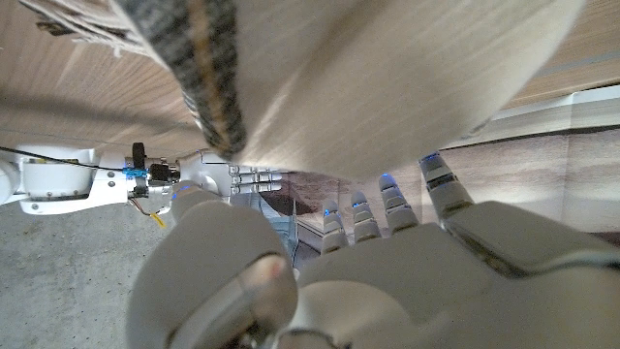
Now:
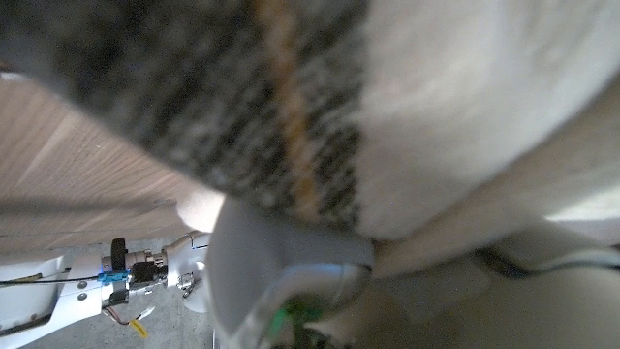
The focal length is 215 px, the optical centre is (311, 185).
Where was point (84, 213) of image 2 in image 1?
[114, 124]
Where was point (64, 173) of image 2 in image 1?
[94, 79]
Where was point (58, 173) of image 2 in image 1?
[89, 78]
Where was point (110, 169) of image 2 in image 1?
[132, 81]
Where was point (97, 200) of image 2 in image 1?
[124, 112]
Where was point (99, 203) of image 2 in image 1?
[126, 115]
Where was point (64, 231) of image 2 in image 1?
[99, 140]
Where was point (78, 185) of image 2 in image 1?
[107, 94]
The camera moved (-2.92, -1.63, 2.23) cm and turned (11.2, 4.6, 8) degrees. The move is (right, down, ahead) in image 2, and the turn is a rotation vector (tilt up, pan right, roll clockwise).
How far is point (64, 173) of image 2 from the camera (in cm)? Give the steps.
Same point in image 1: (94, 79)
Lens distortion: small, but non-square pixels can throw off triangulation
Estimated depth ~ 22.3 cm
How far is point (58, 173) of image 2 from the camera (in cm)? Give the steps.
Same point in image 1: (89, 78)
Lens distortion: small, but non-square pixels can throw off triangulation
Estimated depth ~ 22.1 cm
